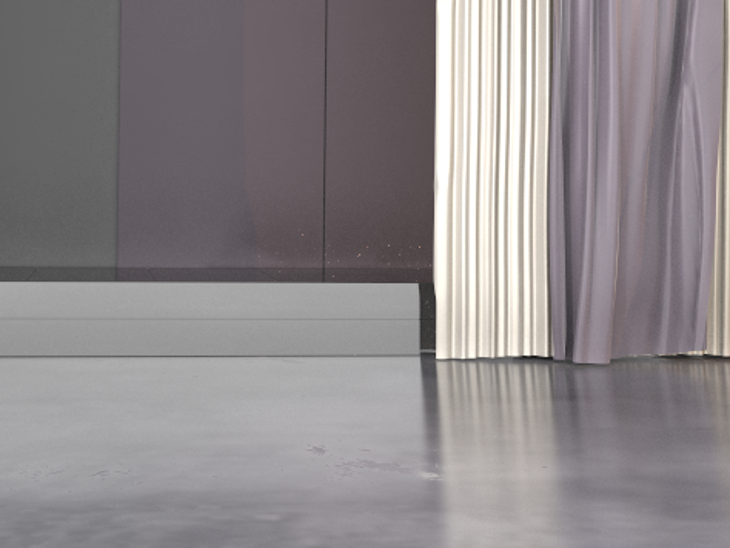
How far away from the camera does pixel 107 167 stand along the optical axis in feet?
21.1

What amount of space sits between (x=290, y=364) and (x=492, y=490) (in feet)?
7.39

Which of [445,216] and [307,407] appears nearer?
[307,407]

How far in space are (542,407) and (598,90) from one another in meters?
1.62

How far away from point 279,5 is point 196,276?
1489mm

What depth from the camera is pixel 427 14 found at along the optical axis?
6665 mm

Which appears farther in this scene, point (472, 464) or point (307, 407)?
point (307, 407)

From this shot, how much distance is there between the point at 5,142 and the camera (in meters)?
6.34

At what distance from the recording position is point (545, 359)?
5677 millimetres

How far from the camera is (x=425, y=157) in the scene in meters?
6.71

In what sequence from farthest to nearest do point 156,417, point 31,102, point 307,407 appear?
point 31,102
point 307,407
point 156,417

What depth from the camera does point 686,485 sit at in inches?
130

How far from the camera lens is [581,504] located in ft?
10.1

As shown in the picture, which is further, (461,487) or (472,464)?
(472,464)

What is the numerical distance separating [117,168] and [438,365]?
6.52 ft

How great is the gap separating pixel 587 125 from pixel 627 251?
1.77ft

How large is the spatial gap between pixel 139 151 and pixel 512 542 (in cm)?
411

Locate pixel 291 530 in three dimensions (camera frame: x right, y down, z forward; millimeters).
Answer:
(-148, 508, 2764)

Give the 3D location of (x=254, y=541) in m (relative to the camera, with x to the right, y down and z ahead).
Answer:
(-0.21, 0.51, 2.67)

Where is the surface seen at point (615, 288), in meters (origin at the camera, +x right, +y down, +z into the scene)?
(0.99, 0.05, 5.50)

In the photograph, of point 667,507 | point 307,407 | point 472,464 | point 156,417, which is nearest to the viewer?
point 667,507

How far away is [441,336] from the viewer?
5580mm

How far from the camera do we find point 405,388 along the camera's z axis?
476 cm
